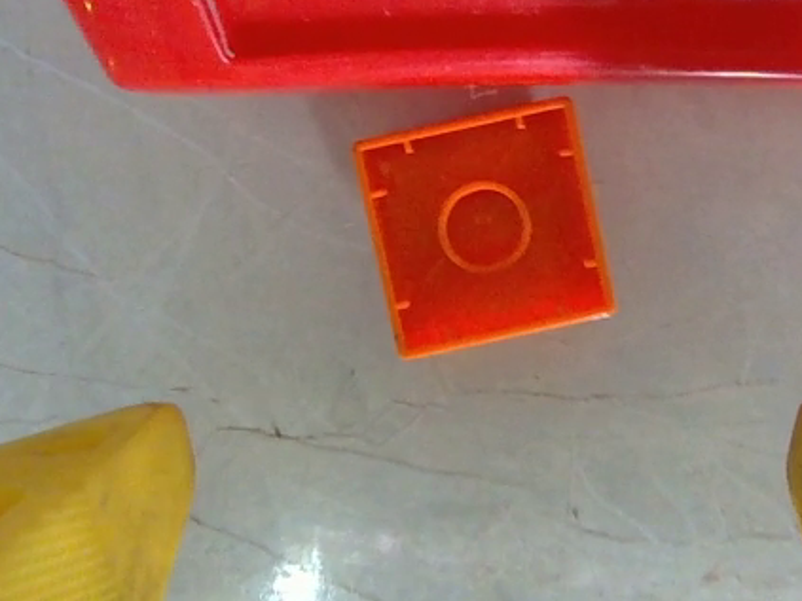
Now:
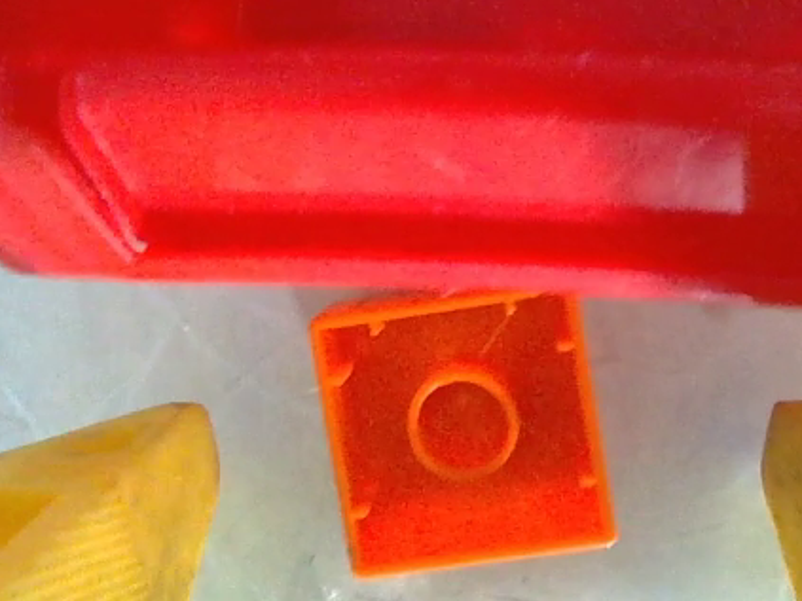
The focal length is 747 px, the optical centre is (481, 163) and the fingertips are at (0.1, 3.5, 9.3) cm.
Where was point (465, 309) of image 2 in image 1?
[483, 126]
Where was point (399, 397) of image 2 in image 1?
[430, 207]
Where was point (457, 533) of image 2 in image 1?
[482, 319]
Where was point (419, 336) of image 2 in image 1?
[445, 153]
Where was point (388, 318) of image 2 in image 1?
[420, 136]
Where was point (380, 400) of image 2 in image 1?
[414, 211]
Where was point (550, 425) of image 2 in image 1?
[557, 222]
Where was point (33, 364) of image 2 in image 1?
[94, 222]
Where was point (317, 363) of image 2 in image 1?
[360, 181]
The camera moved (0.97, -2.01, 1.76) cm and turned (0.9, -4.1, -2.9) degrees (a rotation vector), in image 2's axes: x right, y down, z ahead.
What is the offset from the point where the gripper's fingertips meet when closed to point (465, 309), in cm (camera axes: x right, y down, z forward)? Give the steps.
Same point in image 1: (483, 126)
Lens distortion: small
With the camera's turn undone = (483, 126) rotated by (-0.9, 4.1, 2.9) degrees = (538, 139)
Parallax in y = 139 − 309 = -170 px
Pixels from centre = 139 − 163 = -24 px
Depth = (focal length × move down − pixels from centre × move ahead) / parallax = (747 × (-2.01) − (-24) × 1.76) / (-170) = (-1501.47 − (-42.24)) / (-170) = -1459.23 / (-170) = 8.6 cm
Right of the camera = (x − centre x) × depth / focal length = (465 − 481) × 8.6 / 747 = -0.2 cm
Down from the camera = (y − centre y) × depth / focal length = (309 − 163) × 8.6 / 747 = 1.7 cm
From the fingertips = (right, down, depth) − fingertips = (-0.2, 1.7, 8.6) − (0.1, 3.5, 9.3) = (-0.3, -1.8, -0.7) cm
If I closed now, would that point be between the fingertips? no
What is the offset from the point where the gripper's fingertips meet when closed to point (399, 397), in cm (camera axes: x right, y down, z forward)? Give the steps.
Same point in image 1: (430, 207)
Lens distortion: small
With the camera's turn undone = (430, 207) rotated by (-0.9, 4.1, 2.9) degrees = (481, 217)
Parallax in y = 217 − 397 = -180 px
Pixels from centre = 217 − 163 = 54 px
Depth = (focal length × move down − pixels from centre × move ahead) / parallax = (747 × (-2.01) − 54 × 1.76) / (-180) = (-1501.47 − 95.04) / (-180) = -1596.51 / (-180) = 8.9 cm
Right of the camera = (x − centre x) × depth / focal length = (399 − 481) × 8.9 / 747 = -1.0 cm
Down from the camera = (y − centre y) × depth / focal length = (397 − 163) × 8.9 / 747 = 2.8 cm
From the fingertips = (right, down, depth) − fingertips = (-1.0, 2.8, 8.9) − (0.1, 3.5, 9.3) = (-1.1, -0.7, -0.4) cm
If I closed now, would that point be between the fingertips? yes
